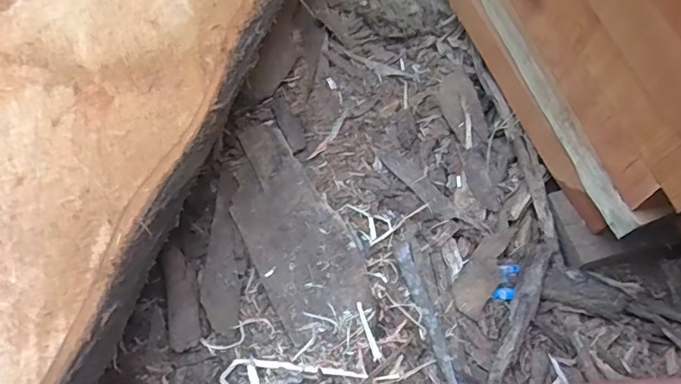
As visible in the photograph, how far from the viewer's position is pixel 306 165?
33.90 inches

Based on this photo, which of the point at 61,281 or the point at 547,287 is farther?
the point at 547,287

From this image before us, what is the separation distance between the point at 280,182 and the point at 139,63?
29.8cm

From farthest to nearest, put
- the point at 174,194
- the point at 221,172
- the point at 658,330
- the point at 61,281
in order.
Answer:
the point at 221,172, the point at 658,330, the point at 174,194, the point at 61,281

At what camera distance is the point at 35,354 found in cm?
49.6

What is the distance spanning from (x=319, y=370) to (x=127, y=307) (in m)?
0.284

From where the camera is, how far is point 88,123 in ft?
1.870

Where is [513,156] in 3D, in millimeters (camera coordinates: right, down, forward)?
(287, -59, 828)

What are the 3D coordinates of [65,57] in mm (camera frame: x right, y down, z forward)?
(-284, -141, 574)

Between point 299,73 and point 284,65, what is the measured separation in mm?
28

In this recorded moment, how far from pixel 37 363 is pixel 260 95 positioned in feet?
1.773

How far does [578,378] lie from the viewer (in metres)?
0.726

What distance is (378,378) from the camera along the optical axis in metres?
0.728

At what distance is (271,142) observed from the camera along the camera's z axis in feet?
2.888

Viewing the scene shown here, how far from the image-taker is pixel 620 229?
0.661 metres

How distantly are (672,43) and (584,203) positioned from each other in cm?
29.4

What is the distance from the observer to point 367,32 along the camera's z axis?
0.969m

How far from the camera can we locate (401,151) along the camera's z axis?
87.6 centimetres

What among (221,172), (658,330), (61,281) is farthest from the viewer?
(221,172)

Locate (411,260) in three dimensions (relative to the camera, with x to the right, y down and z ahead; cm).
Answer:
(10.9, 10.4, 77.8)

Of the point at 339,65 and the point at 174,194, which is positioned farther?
the point at 339,65

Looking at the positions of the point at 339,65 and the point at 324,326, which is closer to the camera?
the point at 324,326

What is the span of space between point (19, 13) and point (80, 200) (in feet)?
0.653
